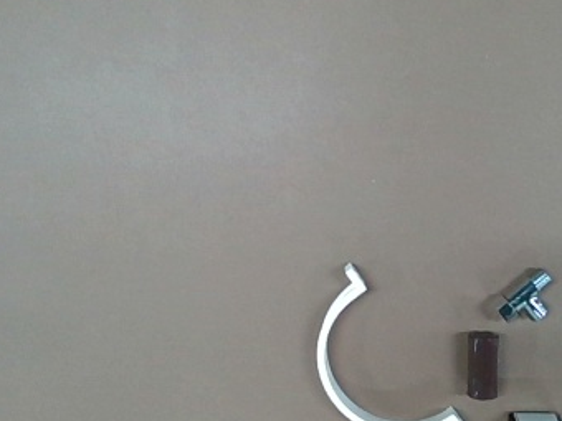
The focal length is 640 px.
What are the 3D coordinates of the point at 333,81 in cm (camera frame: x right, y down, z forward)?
(5.0, -12.1, 61.0)

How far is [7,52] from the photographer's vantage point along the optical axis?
25.99 inches

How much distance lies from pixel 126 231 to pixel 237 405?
0.675ft

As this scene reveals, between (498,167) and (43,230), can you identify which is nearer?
(498,167)

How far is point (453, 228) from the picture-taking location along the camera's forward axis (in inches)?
23.61

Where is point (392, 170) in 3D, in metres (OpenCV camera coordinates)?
(0.107, -0.038, 0.606)

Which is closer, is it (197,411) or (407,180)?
(407,180)

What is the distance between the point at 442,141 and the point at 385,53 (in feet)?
0.319

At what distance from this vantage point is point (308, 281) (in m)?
0.627

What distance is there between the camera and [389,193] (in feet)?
1.995

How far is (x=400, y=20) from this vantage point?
1.955ft

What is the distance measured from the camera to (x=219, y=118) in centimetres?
63.1

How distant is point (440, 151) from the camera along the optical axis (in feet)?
1.960

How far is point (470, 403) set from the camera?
0.608 metres

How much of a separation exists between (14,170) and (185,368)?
10.22 inches

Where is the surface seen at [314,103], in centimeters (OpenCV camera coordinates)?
(3.4, -10.1, 61.4)

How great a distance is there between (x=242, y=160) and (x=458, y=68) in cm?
22.3

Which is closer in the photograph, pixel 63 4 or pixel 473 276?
pixel 473 276

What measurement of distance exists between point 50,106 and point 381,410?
44.1 centimetres

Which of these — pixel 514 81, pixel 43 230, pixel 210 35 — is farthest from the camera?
pixel 43 230

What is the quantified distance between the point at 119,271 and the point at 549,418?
0.446 meters

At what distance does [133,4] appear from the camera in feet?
2.089

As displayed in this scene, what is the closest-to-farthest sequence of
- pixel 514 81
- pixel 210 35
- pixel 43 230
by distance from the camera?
1. pixel 514 81
2. pixel 210 35
3. pixel 43 230
